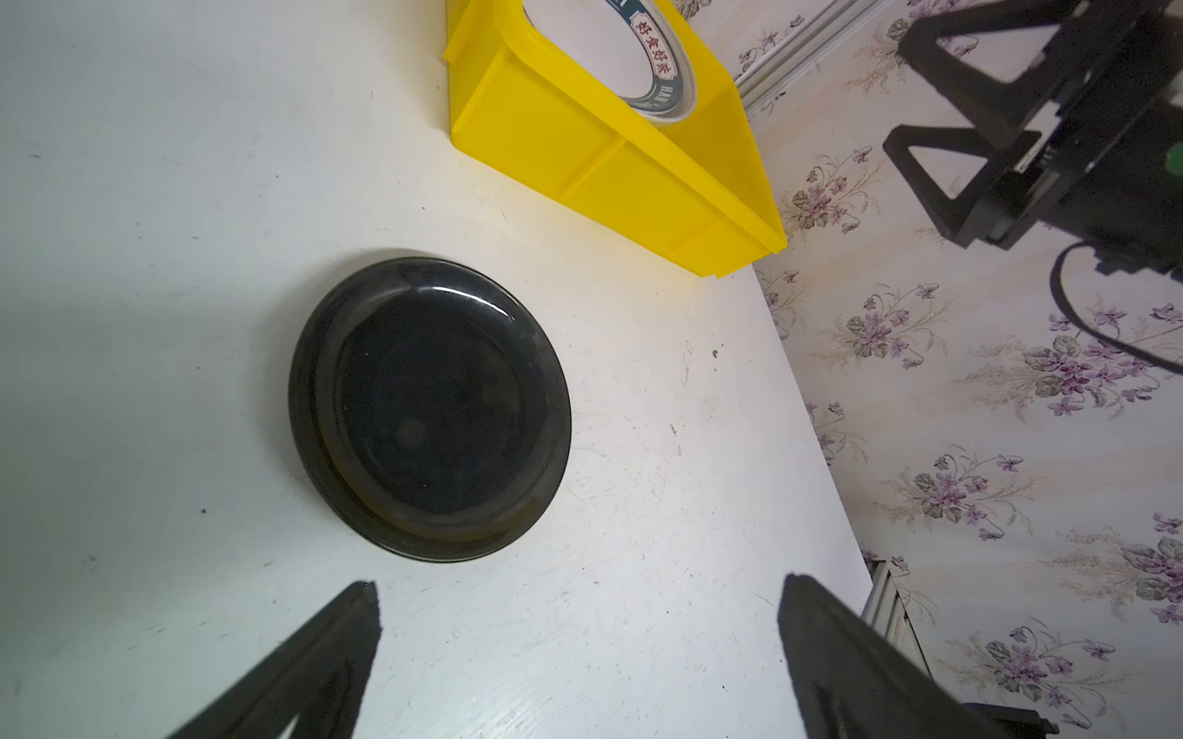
[INFO] width across the black plate: 14.8 cm
[INFO] proximity winner the black plate vs the yellow plastic bin: The black plate
